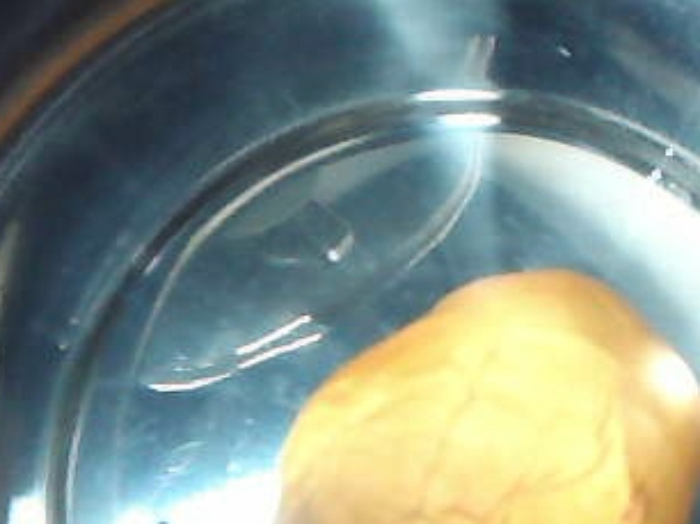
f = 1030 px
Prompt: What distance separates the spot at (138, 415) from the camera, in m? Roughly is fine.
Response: roughly 0.18 m

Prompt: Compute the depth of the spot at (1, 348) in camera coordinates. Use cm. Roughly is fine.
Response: roughly 17 cm

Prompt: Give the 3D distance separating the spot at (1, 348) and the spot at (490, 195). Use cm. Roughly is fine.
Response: roughly 8 cm

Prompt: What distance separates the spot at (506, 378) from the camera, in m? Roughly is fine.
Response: roughly 0.11 m

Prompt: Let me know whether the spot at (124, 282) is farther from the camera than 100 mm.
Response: yes

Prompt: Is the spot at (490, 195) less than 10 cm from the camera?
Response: no

